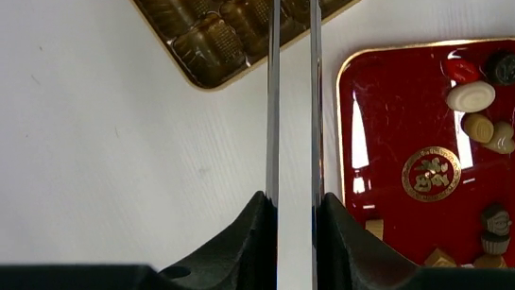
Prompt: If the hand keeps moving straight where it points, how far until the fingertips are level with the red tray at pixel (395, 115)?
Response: Roughly 15.5 cm.

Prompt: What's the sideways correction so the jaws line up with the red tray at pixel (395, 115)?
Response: Close to 8.6 cm right.

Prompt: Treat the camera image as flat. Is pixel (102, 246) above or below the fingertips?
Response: In the camera image, pixel (102, 246) is below the fingertips.

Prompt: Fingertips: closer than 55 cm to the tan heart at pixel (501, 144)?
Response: Yes

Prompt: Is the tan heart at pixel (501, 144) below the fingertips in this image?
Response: No.

